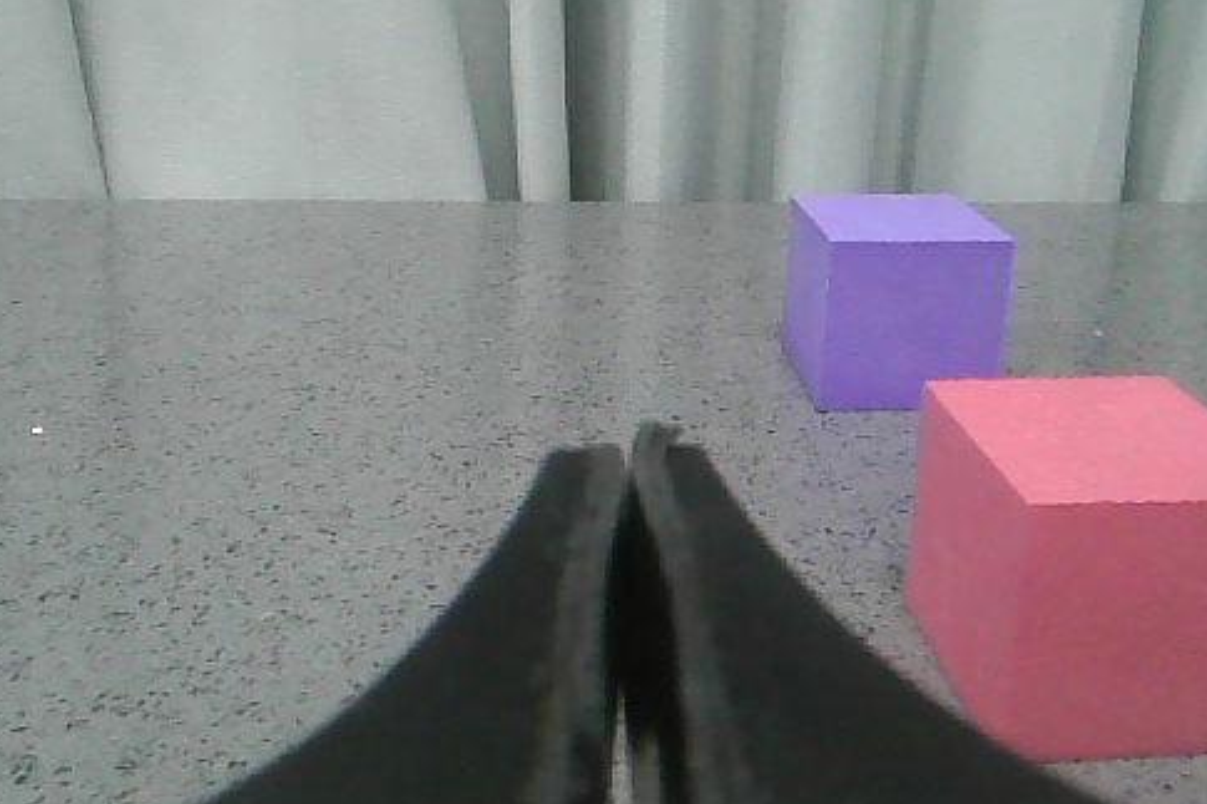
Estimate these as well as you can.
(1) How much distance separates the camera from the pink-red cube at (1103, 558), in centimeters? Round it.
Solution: ~24 cm
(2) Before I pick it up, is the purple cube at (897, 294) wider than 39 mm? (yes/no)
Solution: yes
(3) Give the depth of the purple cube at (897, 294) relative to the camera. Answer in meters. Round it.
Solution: ~0.40 m
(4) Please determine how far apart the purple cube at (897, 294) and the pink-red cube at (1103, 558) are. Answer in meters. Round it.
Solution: ~0.17 m
